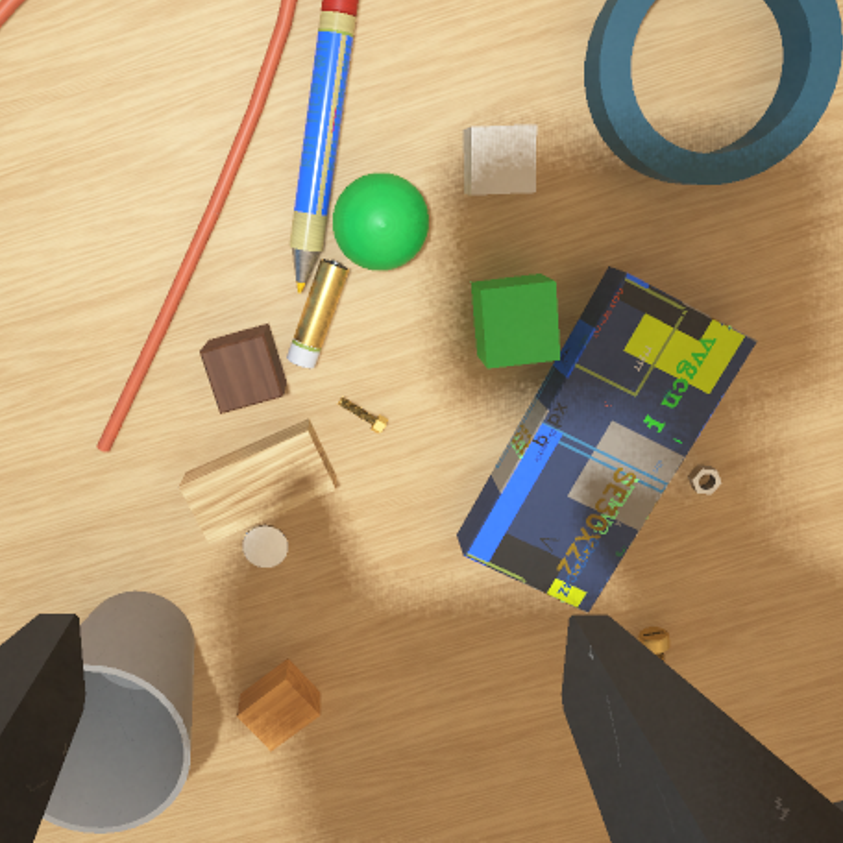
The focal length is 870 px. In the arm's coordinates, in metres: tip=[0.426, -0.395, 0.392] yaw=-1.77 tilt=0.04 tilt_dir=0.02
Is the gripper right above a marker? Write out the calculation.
Marker: pixel (322, 122)
Where the gripper would land: (333, 317)
Error right in the picture ≈ -0.006 m
Error up in the picture ≈ 0.089 m
Picture right, in the arm's axes = (cos(yaw), sin(yaw)) = (cos(-1.77), sin(-1.77)) = (-0.198, -0.980)
Picture up, in the arm's axes = (-sin(yaw), cos(yaw)) = (0.980, -0.198)
Move = error right × picture right + error up × picture up = -0.006 × (-0.198, -0.980) + 0.089 × (0.980, -0.198) = (0.088, -0.012) m
New position = tip + move = (0.426, -0.395) + (0.088, -0.012) = (0.514, -0.407) m
Distance to move = √(0.088² + (-0.012)²) = 0.089 m
Lined up (within 0.02 m)? 0.089 ≥ 0.02, so no
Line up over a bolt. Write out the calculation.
Bolt: pixel (365, 415)
Where the gripper would land: (333, 317)
Error right in the picture ≈ 0.017 m
Error up in the picture ≈ -0.047 m
Picture right, in the arm's axes = (cos(yaw), sin(yaw)) = (cos(-1.77), sin(-1.77)) = (-0.198, -0.980)
Picture up, in the arm's axes = (-sin(yaw), cos(yaw)) = (0.980, -0.198)
Move = error right × picture right + error up × picture up = 0.017 × (-0.198, -0.980) + (-0.047) × (0.980, -0.198) = (-0.049, -0.007) m
New position = tip + move = (0.426, -0.395) + (-0.049, -0.007) = (0.377, -0.402) m
Distance to move = √((-0.049)² + (-0.007)²) = 0.049 m
Lined up already (within 0.02 m)? 0.049 ≥ 0.02, so no
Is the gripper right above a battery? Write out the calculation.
Battery: pixel (317, 313)
Where the gripper would land: (333, 317)
Error right in the picture ≈ -0.007 m
Error up in the picture ≈ 0.005 m
Picture right, in the arm's axes = (cos(yaw), sin(yaw)) = (cos(-1.77), sin(-1.77)) = (-0.198, -0.980)
Picture up, in the arm's axes = (-sin(yaw), cos(yaw)) = (0.980, -0.198)
Move = error right × picture right + error up × picture up = -0.007 × (-0.198, -0.980) + 0.005 × (0.980, -0.198) = (0.006, 0.006) m
New position = tip + move = (0.426, -0.395) + (0.006, 0.006) = (0.432, -0.389) m
Distance to move = √(0.006² + 0.006²) = 0.008 m
Lined up (within 0.02 m)? 0.008 < 0.02, so yes
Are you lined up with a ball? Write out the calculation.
Ball: pixel (379, 220)
Where the gripper would land: (333, 317)
Error right in the picture ≈ 0.020 m
Error up in the picture ≈ 0.049 m
Picture right, in the arm's axes = (cos(yaw), sin(yaw)) = (cos(-1.77), sin(-1.77)) = (-0.198, -0.980)
Picture up, in the arm's axes = (-sin(yaw), cos(yaw)) = (0.980, -0.198)
Move = error right × picture right + error up × picture up = 0.020 × (-0.198, -0.980) + 0.049 × (0.980, -0.198) = (0.044, -0.029) m
New position = tip + move = (0.426, -0.395) + (0.044, -0.029) = (0.470, -0.424) m
Distance to move = √(0.044² + (-0.029)²) = 0.053 m
Lined up (within 0.02 m)? 0.053 ≥ 0.02, so no
